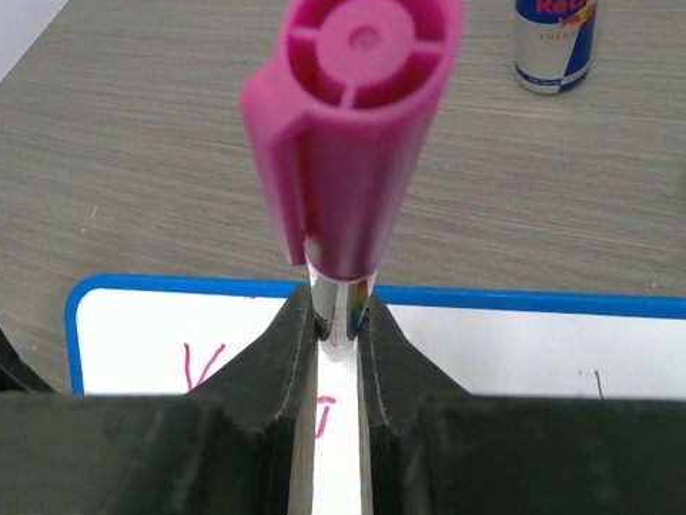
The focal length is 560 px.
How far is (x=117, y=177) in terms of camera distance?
481mm

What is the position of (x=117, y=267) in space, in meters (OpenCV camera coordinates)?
(-0.174, 0.008, 0.432)

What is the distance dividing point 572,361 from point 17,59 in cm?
72.3

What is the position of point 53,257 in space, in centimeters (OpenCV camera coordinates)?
(-23.6, 0.0, 45.6)

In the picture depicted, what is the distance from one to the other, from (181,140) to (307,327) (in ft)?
1.327

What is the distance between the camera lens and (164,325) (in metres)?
0.230

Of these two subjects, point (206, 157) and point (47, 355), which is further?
point (206, 157)

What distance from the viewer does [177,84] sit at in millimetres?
517

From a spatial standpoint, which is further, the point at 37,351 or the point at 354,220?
the point at 37,351

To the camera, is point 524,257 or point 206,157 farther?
point 206,157

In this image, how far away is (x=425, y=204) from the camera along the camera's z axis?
38.3 centimetres

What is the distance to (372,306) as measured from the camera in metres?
0.131

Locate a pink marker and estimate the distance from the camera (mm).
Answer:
[354, 111], 45 mm

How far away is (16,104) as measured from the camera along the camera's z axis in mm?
574

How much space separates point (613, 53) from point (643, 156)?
95mm

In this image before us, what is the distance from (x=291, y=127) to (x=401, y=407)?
0.145ft

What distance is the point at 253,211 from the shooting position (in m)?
0.422

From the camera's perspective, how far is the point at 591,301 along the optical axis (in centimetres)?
17.7
